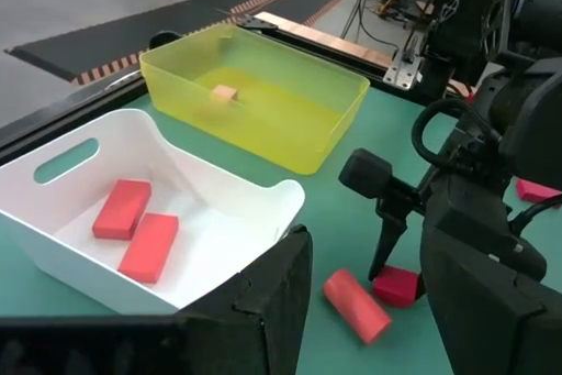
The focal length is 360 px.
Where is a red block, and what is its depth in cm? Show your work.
Pixel: (126, 202)
Endpoints: (108, 238), (136, 182)
Apparent size = √((136 − 108)² + (238 − 182)²) = 63 px
True size ≈ 5.9 cm
Depth = focal length × true size ÷ apparent size = 360 × 5.9 ÷ 63 = 33.7 cm
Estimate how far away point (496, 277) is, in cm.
7.3
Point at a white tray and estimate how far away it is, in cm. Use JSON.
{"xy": [236, 214], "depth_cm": 35.6}
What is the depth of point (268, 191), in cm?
32.2
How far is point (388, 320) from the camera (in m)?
0.292
